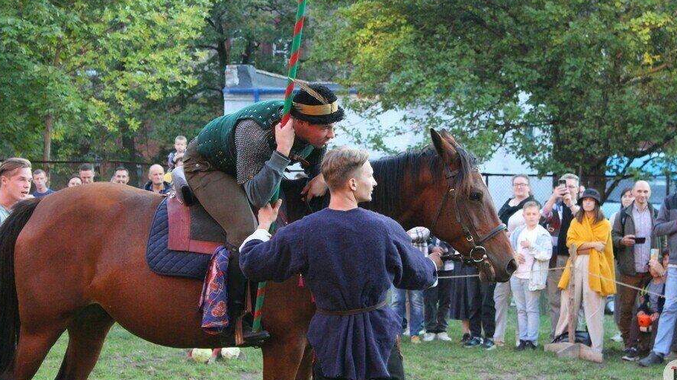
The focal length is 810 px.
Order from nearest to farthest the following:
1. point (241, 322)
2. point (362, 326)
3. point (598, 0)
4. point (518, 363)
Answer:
point (362, 326), point (241, 322), point (518, 363), point (598, 0)

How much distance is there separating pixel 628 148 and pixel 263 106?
38.0 feet

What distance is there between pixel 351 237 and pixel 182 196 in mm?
1618

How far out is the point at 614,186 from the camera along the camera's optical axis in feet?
50.8

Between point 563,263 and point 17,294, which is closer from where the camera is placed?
point 17,294

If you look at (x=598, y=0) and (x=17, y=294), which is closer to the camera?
(x=17, y=294)

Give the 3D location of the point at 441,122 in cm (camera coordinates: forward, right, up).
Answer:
(1467, 187, 122)

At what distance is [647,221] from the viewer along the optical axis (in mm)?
10155

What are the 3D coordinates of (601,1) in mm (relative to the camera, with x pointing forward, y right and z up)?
(14287, 4656, 3352)

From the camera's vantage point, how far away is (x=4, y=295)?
542 centimetres

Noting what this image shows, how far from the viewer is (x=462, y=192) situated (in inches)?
190

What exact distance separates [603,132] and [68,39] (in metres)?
11.2

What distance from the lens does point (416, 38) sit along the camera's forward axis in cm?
1555

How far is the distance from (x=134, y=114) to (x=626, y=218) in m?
20.0

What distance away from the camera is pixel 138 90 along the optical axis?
2299 cm

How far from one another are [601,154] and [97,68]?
36.7 feet

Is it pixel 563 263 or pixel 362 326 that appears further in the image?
pixel 563 263

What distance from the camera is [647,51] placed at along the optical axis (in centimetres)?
1405

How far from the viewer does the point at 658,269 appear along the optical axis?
31.6ft

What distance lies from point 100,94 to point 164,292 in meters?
16.8

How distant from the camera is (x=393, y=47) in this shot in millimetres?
14982

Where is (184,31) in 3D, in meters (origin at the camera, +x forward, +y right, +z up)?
(18.59, -3.55, 3.66)

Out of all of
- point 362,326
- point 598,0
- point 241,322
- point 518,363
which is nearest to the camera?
point 362,326
